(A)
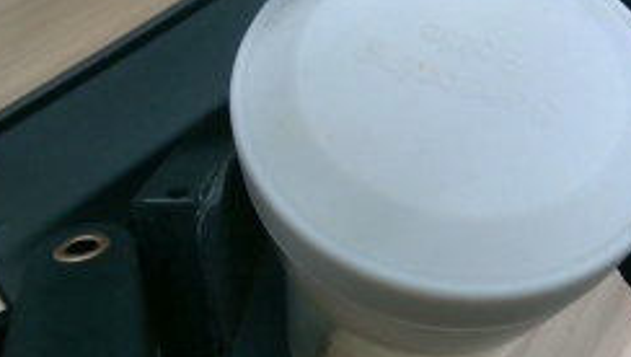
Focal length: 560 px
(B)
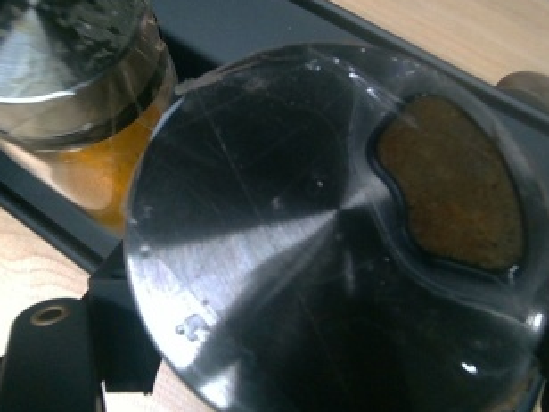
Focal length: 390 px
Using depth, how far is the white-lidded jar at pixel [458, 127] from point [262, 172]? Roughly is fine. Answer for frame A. around 3 centimetres
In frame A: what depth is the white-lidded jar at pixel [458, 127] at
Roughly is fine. around 7 centimetres
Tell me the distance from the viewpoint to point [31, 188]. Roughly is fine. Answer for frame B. around 20 centimetres
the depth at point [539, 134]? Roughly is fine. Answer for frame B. around 23 centimetres
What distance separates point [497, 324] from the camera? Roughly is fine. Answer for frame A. around 7 centimetres
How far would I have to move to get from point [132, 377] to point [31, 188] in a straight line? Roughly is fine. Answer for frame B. around 17 centimetres
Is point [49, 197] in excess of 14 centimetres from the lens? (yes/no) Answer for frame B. yes
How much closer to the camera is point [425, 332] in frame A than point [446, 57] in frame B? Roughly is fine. 18 centimetres
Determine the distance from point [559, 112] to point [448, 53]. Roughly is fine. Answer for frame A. around 2 centimetres
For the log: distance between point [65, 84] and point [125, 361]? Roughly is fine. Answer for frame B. around 7 centimetres
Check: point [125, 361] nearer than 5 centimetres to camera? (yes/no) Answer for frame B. no
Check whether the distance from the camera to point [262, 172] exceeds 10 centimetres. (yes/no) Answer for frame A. no
